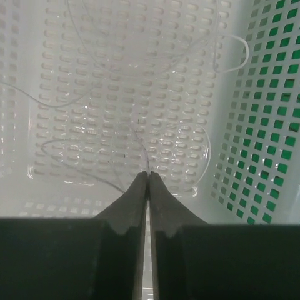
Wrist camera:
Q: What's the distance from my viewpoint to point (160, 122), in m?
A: 0.255 m
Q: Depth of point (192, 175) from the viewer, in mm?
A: 269 mm
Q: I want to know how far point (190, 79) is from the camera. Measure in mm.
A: 249 mm
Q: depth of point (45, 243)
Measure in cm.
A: 3.2 cm
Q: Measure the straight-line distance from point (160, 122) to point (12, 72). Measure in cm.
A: 14.5 cm
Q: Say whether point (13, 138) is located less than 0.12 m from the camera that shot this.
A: no
